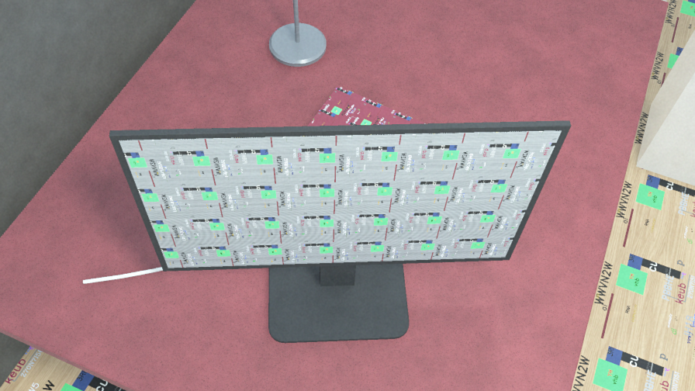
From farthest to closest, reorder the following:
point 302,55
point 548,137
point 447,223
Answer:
point 302,55
point 447,223
point 548,137

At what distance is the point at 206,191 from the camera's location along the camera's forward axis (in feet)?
2.860

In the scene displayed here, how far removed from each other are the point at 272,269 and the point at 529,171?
0.466 metres

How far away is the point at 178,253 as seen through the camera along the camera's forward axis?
99.6 cm

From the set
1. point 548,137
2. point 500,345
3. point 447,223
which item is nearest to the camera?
point 548,137

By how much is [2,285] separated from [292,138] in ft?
2.053

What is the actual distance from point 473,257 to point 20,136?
106.7 centimetres

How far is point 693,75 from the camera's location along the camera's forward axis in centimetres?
193.3

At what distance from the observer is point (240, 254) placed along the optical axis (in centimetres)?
100.8

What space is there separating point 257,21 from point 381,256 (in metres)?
0.679

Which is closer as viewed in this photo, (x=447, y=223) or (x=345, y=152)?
(x=345, y=152)

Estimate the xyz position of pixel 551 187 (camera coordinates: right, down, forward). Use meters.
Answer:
(0.366, -0.015, 1.264)

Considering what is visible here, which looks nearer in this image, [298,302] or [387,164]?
[387,164]

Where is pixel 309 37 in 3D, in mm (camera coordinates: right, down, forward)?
(-77, -321, 1431)

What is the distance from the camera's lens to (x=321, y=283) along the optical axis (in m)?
1.121

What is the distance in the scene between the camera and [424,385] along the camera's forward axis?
3.457 feet

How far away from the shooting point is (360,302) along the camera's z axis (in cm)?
111.5

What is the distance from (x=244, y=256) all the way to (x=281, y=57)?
53.0 centimetres

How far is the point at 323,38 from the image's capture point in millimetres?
1431

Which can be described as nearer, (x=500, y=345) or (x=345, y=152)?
(x=345, y=152)

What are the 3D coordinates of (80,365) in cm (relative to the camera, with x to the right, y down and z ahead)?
(-40.3, 25.7, 106.0)

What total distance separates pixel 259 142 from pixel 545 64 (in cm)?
84.0

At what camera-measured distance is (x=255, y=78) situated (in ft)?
4.555
